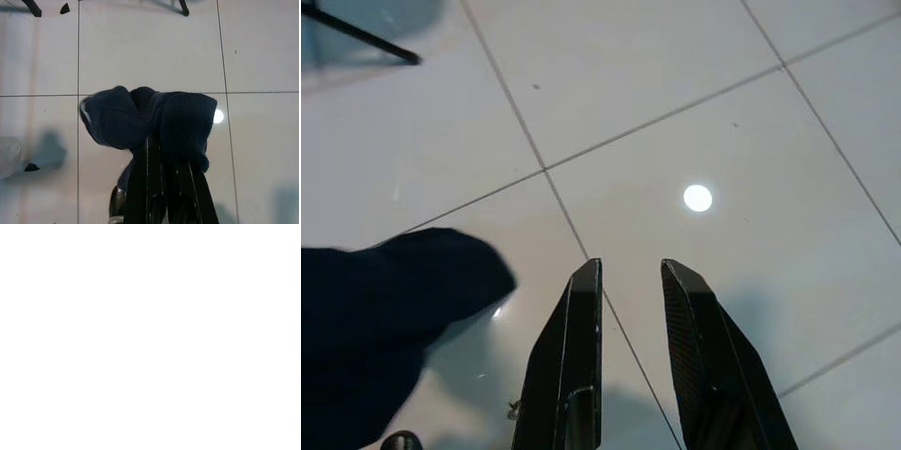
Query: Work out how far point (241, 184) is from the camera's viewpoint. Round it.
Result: 72 centimetres.
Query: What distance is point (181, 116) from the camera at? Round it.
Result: 8 centimetres.
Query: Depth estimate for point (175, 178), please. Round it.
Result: 7 centimetres.
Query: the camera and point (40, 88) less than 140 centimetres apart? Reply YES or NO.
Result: YES.
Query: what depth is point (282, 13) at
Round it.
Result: 85 centimetres.
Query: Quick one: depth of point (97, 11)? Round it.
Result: 73 centimetres.
